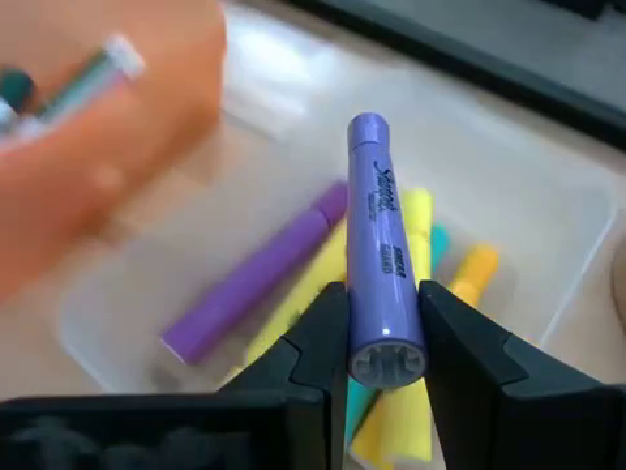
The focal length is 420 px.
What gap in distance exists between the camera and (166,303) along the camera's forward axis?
20.4cm

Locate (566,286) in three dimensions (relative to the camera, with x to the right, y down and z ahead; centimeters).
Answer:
(14.0, 2.8, 22.1)

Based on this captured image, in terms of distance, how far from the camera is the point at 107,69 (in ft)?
0.861

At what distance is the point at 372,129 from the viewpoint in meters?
0.151

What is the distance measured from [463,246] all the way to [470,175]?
0.179 ft

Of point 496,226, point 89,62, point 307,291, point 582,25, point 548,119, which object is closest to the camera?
point 307,291

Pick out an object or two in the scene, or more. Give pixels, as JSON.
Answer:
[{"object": "clear bin", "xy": [574, 276]}]

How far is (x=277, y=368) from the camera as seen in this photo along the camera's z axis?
0.064 meters

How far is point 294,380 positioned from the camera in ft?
0.201

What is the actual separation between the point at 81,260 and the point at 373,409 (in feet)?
0.507

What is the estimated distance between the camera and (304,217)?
216 millimetres

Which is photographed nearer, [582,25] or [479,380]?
[479,380]

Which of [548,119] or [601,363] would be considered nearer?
[601,363]

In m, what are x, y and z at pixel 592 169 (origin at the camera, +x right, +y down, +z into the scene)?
(0.190, -0.045, 0.271)

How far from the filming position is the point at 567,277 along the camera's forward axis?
0.224 m

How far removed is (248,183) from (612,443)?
0.734 ft

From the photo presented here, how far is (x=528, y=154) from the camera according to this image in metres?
0.274

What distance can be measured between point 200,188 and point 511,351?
0.204 m
